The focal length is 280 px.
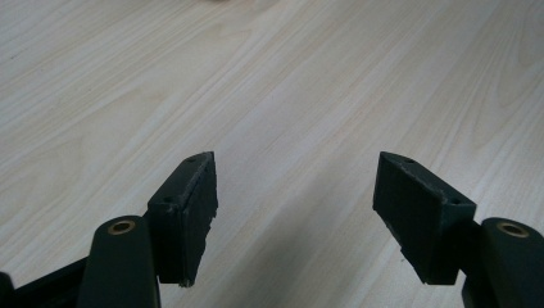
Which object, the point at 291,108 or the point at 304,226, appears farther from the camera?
the point at 291,108

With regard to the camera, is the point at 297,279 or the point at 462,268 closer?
the point at 462,268

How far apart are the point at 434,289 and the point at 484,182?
0.225ft

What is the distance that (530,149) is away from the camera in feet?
0.543

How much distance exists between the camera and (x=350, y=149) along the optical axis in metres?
0.165

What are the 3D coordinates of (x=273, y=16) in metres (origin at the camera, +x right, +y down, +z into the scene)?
(0.001, -0.106, 0.213)

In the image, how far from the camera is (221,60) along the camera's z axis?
0.193m

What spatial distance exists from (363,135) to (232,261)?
0.104 metres

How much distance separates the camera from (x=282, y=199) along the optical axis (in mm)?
152

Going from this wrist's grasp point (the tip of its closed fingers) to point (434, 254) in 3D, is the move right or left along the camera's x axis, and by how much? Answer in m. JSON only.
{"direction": "right", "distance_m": 0.032}

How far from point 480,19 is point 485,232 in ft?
0.730

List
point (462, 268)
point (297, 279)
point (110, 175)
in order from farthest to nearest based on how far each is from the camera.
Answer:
point (110, 175) → point (297, 279) → point (462, 268)

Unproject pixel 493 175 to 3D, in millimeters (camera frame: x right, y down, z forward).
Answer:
(127, 12, 159)

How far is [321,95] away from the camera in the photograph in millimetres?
181

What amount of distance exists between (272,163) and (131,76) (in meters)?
0.114

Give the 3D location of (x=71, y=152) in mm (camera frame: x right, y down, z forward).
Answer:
(-118, -1, 163)

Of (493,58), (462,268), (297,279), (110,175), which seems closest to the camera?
(462,268)

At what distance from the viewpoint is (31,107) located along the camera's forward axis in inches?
6.91

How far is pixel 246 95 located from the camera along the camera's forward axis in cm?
18.1

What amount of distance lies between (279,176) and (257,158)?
0.017 m

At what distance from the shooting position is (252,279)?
0.442ft

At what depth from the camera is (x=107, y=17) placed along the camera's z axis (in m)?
0.211

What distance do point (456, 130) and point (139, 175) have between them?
19.1 centimetres

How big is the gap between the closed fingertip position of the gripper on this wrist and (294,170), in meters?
0.046

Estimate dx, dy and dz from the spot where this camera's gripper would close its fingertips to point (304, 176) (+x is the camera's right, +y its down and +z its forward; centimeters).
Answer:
(0.9, 0.5, 4.4)

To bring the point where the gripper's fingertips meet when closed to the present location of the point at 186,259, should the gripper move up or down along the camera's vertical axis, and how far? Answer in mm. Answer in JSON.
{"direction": "down", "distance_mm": 20}

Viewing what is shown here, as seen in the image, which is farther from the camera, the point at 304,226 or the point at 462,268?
the point at 304,226
